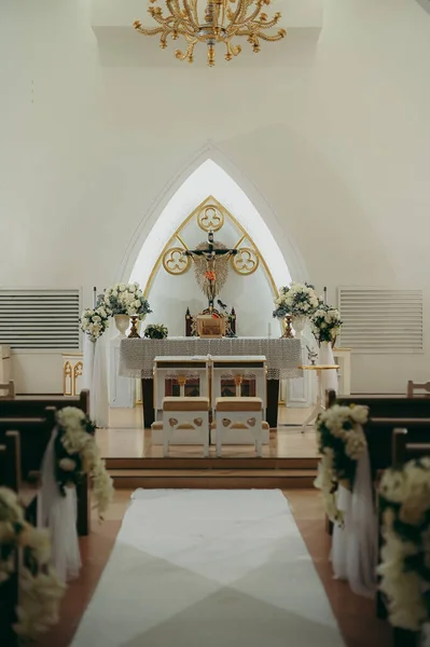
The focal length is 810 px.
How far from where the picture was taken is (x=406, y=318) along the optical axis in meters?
11.9

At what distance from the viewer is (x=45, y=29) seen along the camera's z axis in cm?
1177

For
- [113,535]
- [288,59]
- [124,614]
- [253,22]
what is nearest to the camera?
[124,614]

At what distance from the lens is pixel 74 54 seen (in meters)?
11.7

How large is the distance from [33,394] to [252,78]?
18.3ft

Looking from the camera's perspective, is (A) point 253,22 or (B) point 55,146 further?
(B) point 55,146

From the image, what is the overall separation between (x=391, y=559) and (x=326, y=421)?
1.60 m

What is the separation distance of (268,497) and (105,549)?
1.80 metres

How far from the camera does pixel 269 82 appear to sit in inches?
461

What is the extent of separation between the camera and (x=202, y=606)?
4152 mm

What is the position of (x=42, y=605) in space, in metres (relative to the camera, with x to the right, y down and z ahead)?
(-0.66, 1.08, 3.10)

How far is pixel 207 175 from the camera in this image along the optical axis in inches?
484

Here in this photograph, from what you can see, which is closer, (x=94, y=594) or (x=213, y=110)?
(x=94, y=594)

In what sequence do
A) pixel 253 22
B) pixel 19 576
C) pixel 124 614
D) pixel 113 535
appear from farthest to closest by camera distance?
pixel 253 22 → pixel 113 535 → pixel 124 614 → pixel 19 576

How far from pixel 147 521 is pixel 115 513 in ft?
1.15

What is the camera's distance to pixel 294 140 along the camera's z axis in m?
11.7

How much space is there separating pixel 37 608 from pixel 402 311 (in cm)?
955

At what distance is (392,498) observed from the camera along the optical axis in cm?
296

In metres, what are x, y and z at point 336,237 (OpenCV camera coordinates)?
(1.77, -1.25, 11.78)

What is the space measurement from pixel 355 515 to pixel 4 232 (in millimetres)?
8580

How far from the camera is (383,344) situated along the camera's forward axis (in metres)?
12.0

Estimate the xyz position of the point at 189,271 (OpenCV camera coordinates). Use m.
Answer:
(-0.39, -0.80, 12.36)

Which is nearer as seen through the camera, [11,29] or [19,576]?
[19,576]
